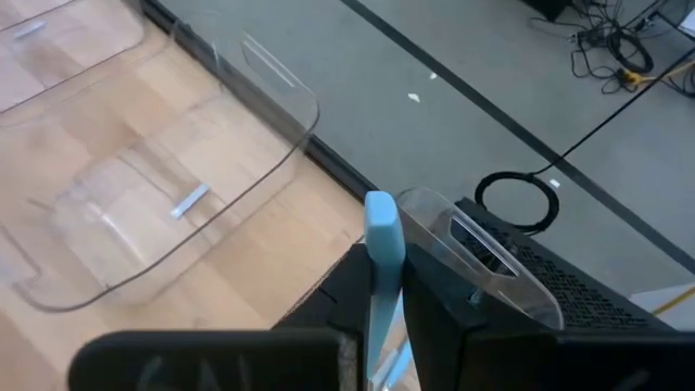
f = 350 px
Distance of the spot at pixel [97, 290] relative to the light-blue spoon at pixel [382, 244]? (Unit: inches)
Answer:
13.3
Estimate depth: the light-blue spoon at pixel [382, 244]. (Unit: inches)
Answer:
3.7
Hey, which is nearer the camera, the spot at pixel [351, 19] or the spot at pixel [559, 25]?
Answer:
spot at pixel [351, 19]
Tell me whether the spot at pixel [108, 20] is closer to the camera than the spot at pixel [489, 202]. True or false?
Answer:
True
Does the spot at pixel [589, 221] sit beyond the 140 inches mark from the camera? True or false?
Answer:
False
Length of the straight line joining the spot at pixel [589, 221] and the spot at pixel [108, 20]? (Unit: inches)
Answer:
69.2
What is the distance between the camera and the spot at pixel [97, 290]? (Unit: inches)
Answer:
12.6
